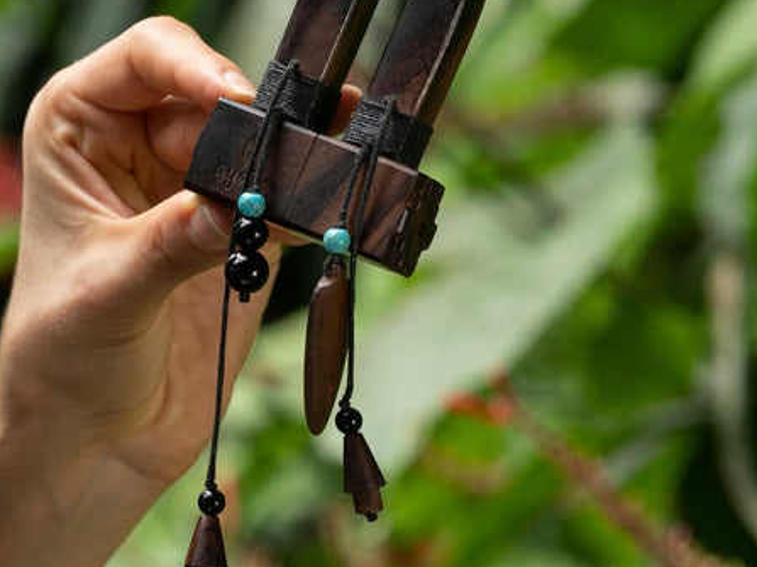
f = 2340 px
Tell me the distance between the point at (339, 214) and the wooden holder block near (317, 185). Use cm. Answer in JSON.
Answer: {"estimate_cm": 1.1}
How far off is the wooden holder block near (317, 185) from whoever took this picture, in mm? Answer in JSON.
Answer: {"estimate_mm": 616}
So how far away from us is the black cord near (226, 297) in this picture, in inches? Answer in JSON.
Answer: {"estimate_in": 25.0}
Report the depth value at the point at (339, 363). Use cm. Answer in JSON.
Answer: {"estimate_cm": 61.9}
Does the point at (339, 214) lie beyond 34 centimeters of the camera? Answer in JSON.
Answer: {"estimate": true}
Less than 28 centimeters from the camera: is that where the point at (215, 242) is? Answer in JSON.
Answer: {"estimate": false}
